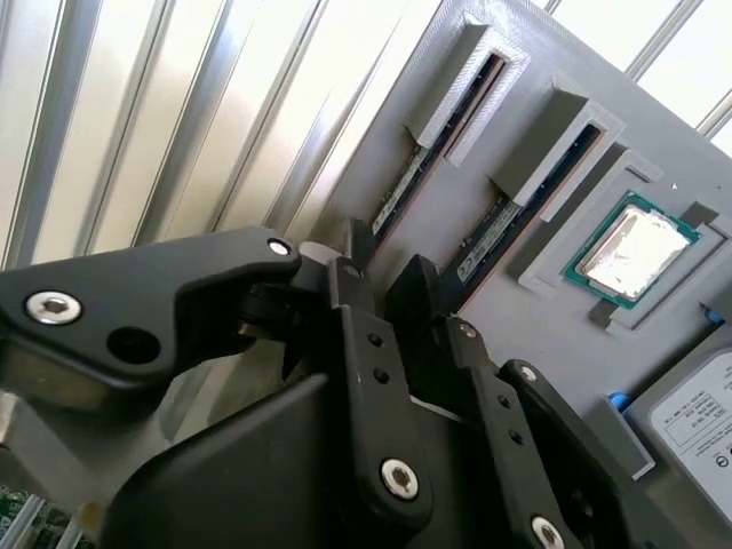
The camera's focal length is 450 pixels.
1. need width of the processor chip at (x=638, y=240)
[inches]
1.4 in
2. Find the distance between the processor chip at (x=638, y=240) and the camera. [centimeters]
16.1 cm
